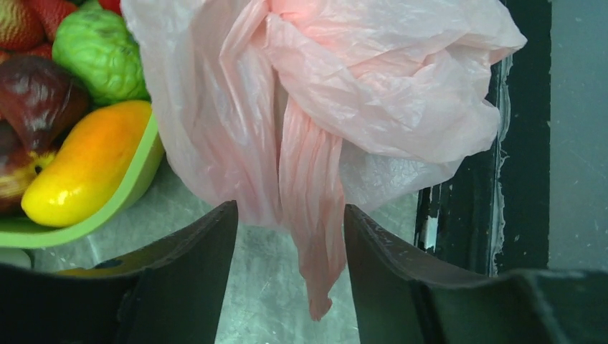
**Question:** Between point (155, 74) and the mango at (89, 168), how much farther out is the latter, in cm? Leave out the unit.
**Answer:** 5.7

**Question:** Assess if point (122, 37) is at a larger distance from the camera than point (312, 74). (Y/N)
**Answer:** Y

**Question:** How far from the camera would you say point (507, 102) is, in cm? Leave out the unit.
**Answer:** 31.0

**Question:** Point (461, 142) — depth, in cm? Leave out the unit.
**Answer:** 15.2

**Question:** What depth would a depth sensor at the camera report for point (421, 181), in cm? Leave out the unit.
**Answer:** 18.9

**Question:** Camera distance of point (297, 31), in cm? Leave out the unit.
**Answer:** 13.2

